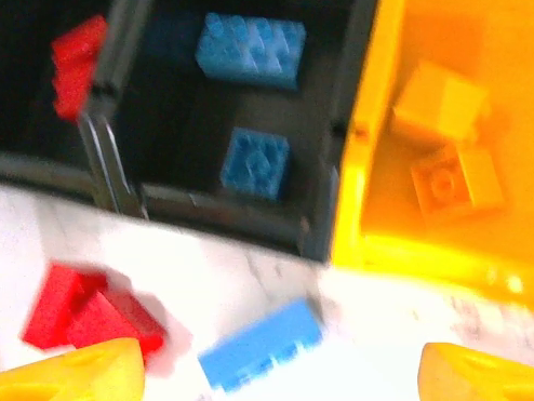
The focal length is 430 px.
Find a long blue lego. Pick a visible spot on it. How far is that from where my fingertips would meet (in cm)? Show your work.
Where the fingertips would meet: pixel (281, 363), depth ≈ 9.3 cm
Long blue lego: pixel (270, 342), depth ≈ 21.5 cm
Ahead = object depth - fingertip depth = 21.5 - 9.3 = 12.2 cm
Right of the fingertips ≈ -0.5 cm
Down from the fingertips ≈ 3.6 cm
Straight-line distance = √(ahead² + right² + down²) = √(12.2² + (-0.5)² + 3.6²) = 12.7 cm
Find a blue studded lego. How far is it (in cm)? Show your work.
Location: (251, 50)
Edge pixels: (199, 43), (301, 56)
Apparent span = √((301 - 199)² + (56 - 43)²) = 103 px
Actual span ≈ 6.5 cm
Distance from the camera = focal length · actual span / apparent span = 430 · 6.5 / 103 = 27.1 cm
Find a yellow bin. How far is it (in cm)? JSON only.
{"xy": [518, 16], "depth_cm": 25.0}
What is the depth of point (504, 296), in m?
0.198
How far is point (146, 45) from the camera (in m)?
0.217
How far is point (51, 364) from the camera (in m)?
0.077
